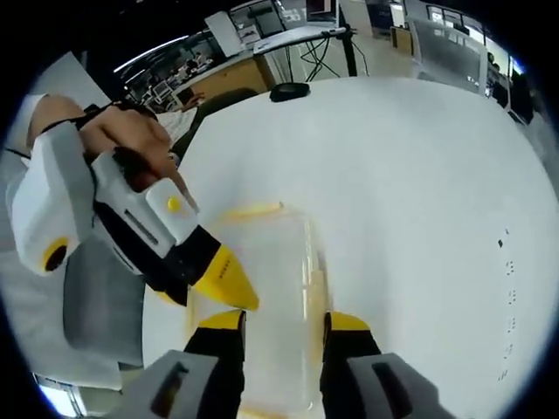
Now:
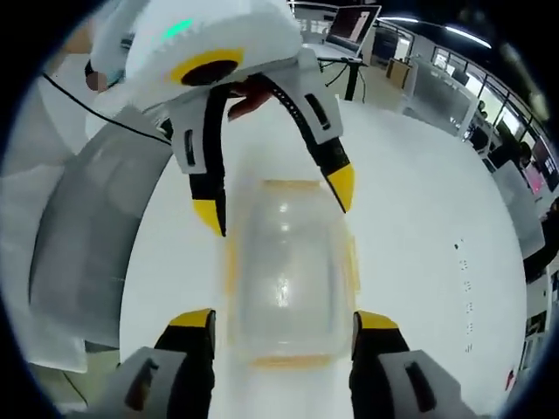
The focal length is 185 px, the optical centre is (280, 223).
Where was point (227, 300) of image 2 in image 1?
hidden
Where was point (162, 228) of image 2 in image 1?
hidden
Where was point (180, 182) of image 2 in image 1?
hidden
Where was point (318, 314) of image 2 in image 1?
[302, 351]
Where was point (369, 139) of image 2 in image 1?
[373, 116]
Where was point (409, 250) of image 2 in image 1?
[432, 262]
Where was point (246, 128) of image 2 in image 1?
[235, 138]
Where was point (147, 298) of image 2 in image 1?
[156, 323]
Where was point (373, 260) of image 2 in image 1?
[378, 284]
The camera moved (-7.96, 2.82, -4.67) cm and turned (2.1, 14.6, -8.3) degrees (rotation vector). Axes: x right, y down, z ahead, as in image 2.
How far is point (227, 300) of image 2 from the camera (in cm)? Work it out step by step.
Same point in image 1: hidden, so can't triangulate
Depth ~ 20.4 cm
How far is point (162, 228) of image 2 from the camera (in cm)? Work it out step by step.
Same point in image 1: hidden, so can't triangulate
Depth ~ 25.5 cm
